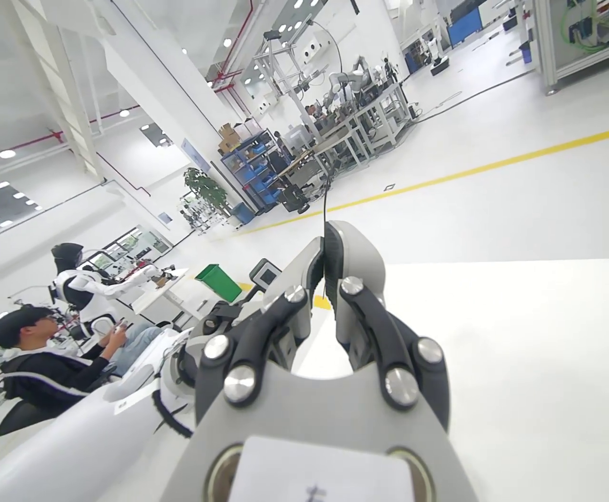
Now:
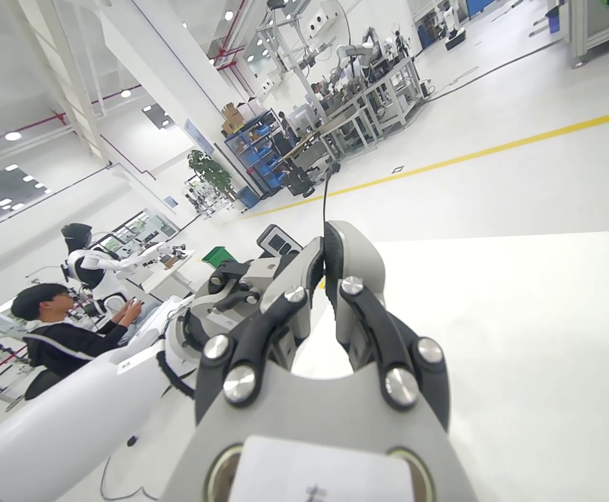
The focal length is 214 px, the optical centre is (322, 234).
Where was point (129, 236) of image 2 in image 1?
[120, 253]
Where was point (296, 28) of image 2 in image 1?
[291, 56]
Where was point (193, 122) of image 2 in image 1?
[190, 141]
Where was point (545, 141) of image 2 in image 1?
[525, 162]
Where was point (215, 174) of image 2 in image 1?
[211, 191]
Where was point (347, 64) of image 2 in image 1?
[339, 89]
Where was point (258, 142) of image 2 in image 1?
[254, 160]
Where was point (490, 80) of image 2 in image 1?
[473, 104]
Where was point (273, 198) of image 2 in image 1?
[268, 214]
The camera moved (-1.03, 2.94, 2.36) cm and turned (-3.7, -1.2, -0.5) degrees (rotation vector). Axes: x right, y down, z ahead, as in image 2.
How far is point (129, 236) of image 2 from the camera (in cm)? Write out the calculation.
Match in image 1: (120, 253)
Lens distortion: small
Corrected for the turn = (120, 253) rotated by (3.7, 1.2, 0.5) degrees = (129, 237)
Parallax in y = 237 − 236 = 1 px, too small to triangulate
Depth ≈ 556.4 cm
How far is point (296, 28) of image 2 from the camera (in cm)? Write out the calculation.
Match in image 1: (291, 56)
Lens distortion: small
Corrected for the turn = (291, 56) rotated by (3.7, 1.2, 0.5) degrees = (296, 32)
Parallax in y = 32 − 28 = 4 px, too small to triangulate
Depth ≈ 372.1 cm
